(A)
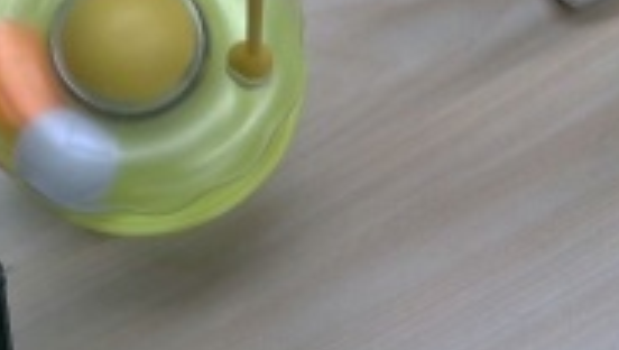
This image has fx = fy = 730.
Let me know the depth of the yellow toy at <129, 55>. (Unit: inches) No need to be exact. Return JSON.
{"value_in": 7}
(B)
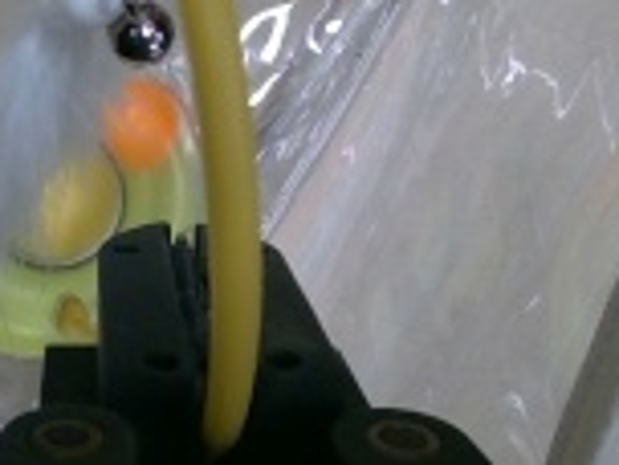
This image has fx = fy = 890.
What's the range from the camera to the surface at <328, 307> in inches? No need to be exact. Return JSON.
{"value_in": 12}
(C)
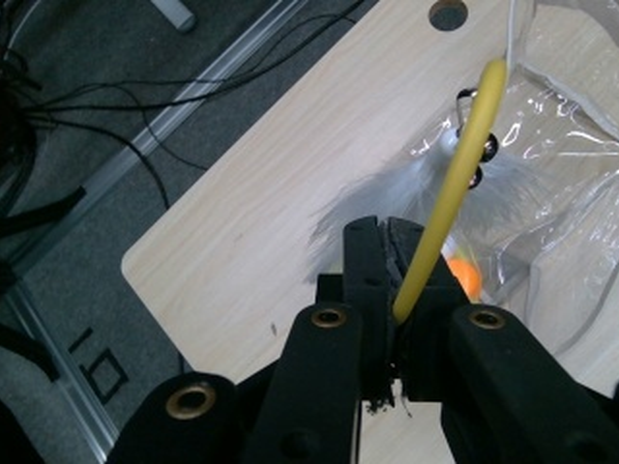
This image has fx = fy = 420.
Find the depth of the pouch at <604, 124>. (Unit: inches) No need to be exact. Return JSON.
{"value_in": 18}
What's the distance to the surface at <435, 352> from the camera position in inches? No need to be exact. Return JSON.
{"value_in": 3}
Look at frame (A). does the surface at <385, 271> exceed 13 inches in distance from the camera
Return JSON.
{"value": false}
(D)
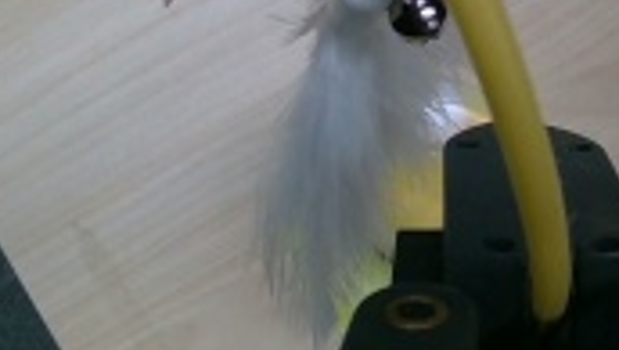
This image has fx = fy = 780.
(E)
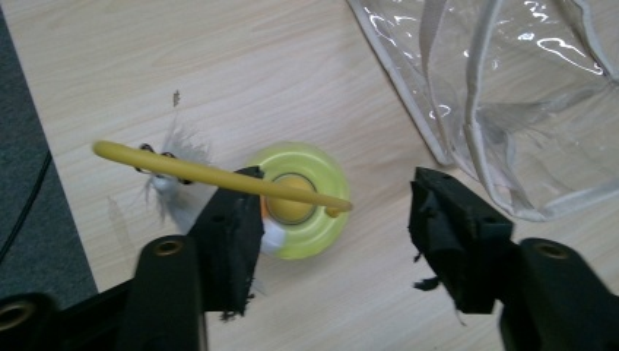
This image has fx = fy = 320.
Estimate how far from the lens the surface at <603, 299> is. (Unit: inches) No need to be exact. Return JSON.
{"value_in": 2}
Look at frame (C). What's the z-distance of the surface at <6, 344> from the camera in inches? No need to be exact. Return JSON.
{"value_in": 51}
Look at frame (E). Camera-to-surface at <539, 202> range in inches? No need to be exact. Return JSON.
{"value_in": 8}
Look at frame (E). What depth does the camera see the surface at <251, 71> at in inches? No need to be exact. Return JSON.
{"value_in": 12}
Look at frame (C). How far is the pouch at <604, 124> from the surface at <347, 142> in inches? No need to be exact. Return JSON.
{"value_in": 12}
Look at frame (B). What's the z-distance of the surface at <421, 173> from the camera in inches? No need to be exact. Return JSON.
{"value_in": 13}
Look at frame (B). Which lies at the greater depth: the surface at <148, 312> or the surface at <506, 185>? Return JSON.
{"value": "surface at <506, 185>"}
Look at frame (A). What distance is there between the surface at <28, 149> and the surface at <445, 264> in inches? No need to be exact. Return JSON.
{"value_in": 5}
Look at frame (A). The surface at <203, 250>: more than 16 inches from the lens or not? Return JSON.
{"value": false}
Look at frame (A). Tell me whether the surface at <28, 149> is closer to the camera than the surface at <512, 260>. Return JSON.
{"value": true}
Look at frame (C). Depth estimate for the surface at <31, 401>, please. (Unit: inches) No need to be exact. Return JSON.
{"value_in": 53}
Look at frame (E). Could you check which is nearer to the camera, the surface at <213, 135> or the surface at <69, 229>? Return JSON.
{"value": "surface at <213, 135>"}
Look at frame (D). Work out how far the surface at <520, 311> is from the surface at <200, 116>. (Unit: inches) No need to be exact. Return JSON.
{"value_in": 10}
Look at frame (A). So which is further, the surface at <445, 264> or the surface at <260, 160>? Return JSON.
{"value": "surface at <445, 264>"}
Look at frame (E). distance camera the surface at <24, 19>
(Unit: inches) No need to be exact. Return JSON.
{"value_in": 11}
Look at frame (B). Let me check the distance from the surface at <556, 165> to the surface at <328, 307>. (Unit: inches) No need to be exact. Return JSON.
{"value_in": 4}
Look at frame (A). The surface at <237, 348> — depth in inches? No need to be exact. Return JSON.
{"value_in": 9}
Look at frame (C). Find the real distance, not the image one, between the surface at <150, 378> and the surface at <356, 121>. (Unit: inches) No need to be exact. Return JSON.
{"value_in": 42}
